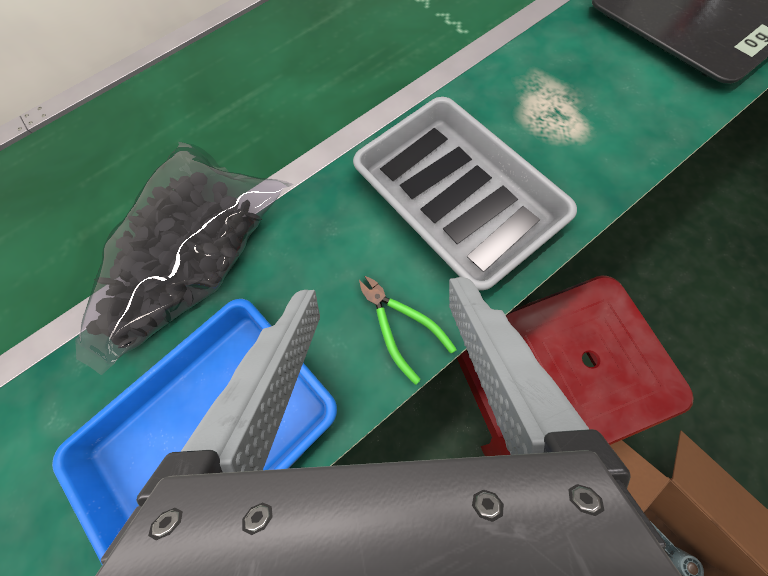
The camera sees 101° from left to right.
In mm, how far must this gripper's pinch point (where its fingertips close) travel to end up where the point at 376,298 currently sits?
169

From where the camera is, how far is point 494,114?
16.31 inches

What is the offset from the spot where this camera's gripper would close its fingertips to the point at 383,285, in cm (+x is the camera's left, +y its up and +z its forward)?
(0.0, 0.8, 18.1)

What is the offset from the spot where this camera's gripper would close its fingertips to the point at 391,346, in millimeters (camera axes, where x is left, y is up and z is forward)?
(-8, -53, 151)

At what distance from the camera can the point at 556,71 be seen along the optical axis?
431 mm

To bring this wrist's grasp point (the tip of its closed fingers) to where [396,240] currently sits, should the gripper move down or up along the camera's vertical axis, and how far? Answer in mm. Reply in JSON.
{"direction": "up", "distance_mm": 60}

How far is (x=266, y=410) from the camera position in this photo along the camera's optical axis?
96 millimetres

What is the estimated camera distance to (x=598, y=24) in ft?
1.491

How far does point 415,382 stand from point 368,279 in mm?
117

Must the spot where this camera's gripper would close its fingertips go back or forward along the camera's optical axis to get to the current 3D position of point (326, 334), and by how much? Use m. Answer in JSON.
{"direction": "forward", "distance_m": 0.167}

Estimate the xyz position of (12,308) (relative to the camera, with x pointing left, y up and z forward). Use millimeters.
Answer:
(431, -24, 370)

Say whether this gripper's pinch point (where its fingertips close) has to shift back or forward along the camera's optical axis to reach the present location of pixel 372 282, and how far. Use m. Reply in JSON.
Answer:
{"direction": "forward", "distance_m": 0.175}

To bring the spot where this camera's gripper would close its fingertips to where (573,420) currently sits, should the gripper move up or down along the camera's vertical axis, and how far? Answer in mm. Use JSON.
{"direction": "down", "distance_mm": 26}

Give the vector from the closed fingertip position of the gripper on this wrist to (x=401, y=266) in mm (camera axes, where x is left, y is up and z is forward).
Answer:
(-20, 29, 187)

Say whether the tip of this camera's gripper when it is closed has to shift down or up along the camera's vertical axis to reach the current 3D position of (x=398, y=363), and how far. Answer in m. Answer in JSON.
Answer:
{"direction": "down", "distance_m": 0.069}

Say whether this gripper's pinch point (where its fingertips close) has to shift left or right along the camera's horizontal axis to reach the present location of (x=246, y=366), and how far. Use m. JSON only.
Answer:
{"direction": "left", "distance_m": 0.046}

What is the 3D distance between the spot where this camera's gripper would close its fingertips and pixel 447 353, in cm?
17.8

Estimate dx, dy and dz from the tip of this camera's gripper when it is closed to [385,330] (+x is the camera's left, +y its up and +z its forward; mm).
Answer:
(-2, -38, 156)
